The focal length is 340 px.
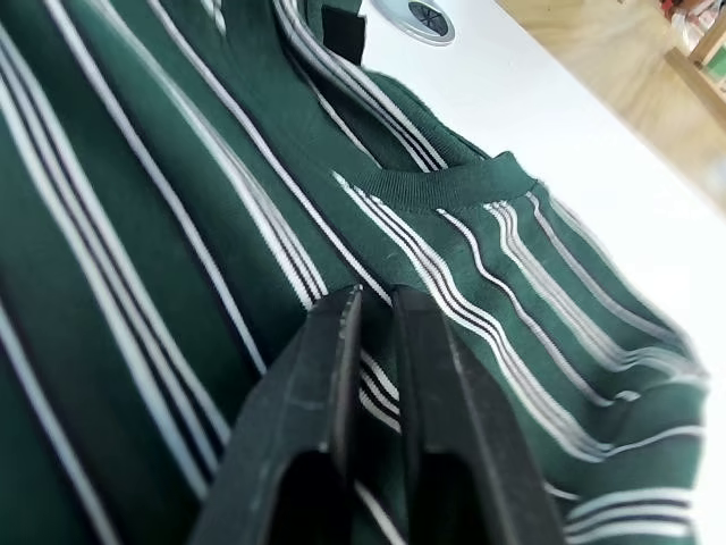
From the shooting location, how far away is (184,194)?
8.9cm

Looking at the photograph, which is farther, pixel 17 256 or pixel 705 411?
pixel 705 411

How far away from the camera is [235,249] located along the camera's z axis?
8.9cm

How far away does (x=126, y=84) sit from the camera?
3.78 inches

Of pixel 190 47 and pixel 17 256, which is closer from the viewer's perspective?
pixel 17 256

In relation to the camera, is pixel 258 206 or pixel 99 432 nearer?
pixel 99 432

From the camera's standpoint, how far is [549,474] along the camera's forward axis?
0.362ft

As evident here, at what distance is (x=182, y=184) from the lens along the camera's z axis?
9.0 cm

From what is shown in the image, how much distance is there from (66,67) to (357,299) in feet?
0.337

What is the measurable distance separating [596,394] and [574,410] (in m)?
0.012

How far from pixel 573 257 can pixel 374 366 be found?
0.111m

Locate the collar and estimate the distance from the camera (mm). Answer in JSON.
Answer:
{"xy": [454, 183], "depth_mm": 142}

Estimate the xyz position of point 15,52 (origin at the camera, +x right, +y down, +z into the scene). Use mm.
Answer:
(-96, -66, 91)

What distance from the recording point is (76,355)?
76 mm

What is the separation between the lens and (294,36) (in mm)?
141

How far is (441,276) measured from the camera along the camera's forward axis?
123mm

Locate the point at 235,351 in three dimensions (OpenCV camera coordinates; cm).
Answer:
(-3.0, 1.4, 8.3)
